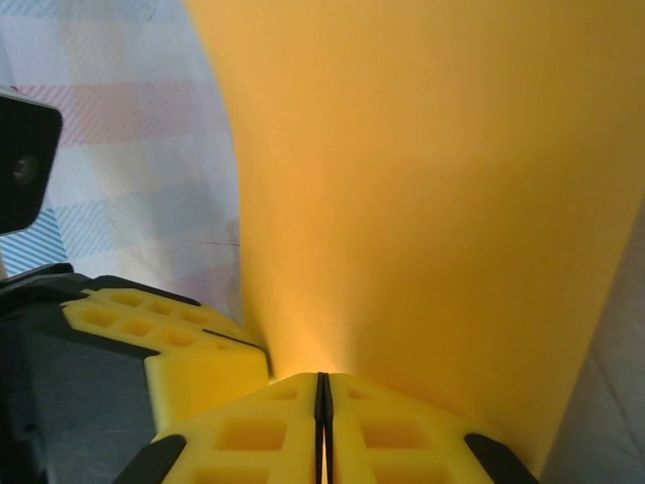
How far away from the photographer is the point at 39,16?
0.28m

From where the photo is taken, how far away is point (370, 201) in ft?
0.26

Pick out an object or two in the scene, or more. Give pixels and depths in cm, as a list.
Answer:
- paper (433, 182): 6.6 cm

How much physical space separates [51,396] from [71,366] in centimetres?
1.1

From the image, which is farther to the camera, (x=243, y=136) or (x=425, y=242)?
(x=243, y=136)

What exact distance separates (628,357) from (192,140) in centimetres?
12.8

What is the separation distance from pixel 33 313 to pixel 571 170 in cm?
13.6

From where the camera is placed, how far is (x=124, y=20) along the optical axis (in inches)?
6.10

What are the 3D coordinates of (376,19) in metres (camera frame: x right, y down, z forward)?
(0.010, -0.037, 0.066)

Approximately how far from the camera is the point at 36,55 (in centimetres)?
33.6

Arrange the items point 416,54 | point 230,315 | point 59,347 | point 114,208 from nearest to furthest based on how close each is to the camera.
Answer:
point 416,54 < point 59,347 < point 230,315 < point 114,208

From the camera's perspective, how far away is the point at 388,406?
0.07 meters

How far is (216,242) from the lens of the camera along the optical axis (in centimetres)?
14.2

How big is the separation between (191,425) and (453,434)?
0.04 metres

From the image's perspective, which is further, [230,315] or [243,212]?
[230,315]

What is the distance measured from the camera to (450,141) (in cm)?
6.1

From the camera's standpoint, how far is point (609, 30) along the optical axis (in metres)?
0.04

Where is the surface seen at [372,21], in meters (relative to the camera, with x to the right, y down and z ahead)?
(0.009, -0.037, 0.066)
